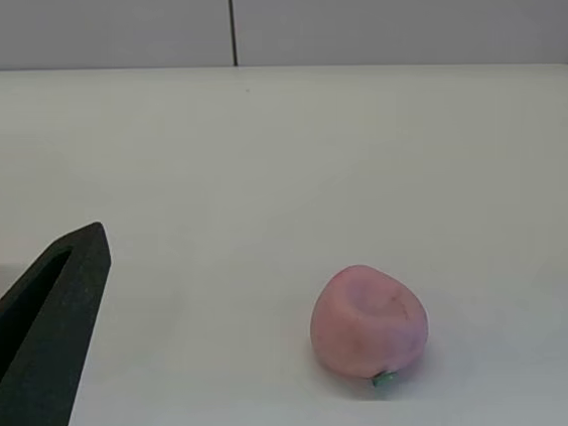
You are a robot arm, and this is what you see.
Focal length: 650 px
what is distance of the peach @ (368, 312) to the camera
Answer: 31.9 cm
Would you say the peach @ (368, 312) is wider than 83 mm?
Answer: no
